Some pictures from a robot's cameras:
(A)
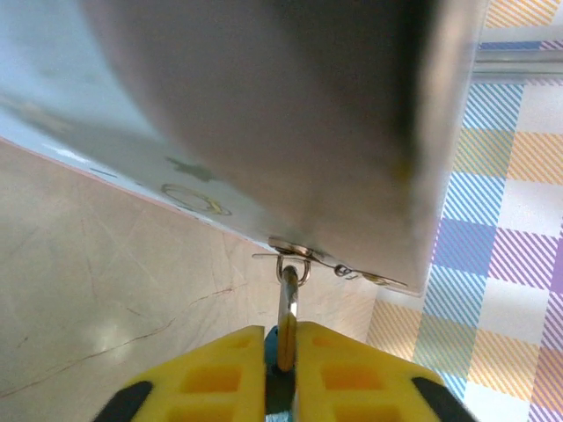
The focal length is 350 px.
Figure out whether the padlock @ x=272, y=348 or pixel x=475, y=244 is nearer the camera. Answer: the padlock @ x=272, y=348
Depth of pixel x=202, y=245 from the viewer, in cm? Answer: 12.4 centimeters
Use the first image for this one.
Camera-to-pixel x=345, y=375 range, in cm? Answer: 7.1 centimeters
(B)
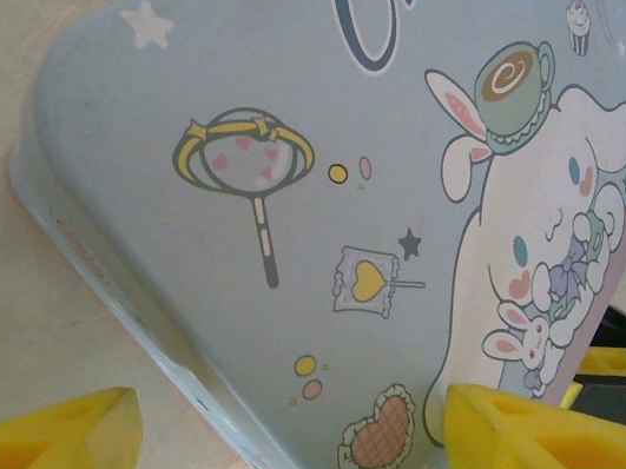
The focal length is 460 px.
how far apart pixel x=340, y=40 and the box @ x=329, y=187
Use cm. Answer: 2.4 centimeters
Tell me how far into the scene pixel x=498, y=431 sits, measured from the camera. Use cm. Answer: 7.2 centimeters
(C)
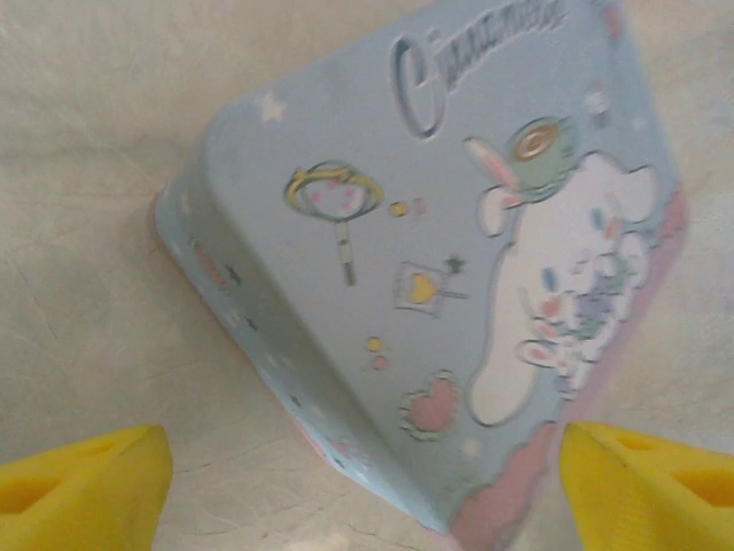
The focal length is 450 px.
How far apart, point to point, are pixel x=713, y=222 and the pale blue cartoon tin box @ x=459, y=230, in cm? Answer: 41.2 centimeters
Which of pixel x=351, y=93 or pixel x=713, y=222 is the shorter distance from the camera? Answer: pixel x=351, y=93
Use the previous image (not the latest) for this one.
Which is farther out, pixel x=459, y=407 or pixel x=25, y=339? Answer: pixel x=25, y=339
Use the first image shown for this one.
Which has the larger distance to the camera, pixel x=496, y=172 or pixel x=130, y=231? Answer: pixel x=496, y=172
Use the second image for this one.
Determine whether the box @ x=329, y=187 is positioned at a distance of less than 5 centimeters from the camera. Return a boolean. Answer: false
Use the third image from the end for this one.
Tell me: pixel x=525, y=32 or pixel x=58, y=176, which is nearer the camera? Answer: pixel x=58, y=176
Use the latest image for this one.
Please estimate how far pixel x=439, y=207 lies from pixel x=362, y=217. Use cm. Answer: 2.3 centimeters
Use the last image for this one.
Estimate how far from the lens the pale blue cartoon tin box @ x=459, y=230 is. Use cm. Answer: 11.3 centimeters
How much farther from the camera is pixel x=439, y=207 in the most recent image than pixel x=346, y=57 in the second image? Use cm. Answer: 3.2 centimeters
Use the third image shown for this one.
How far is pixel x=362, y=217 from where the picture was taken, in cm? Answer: 9.7 centimeters
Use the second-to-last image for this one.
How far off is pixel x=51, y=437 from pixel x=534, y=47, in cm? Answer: 12.5 centimeters
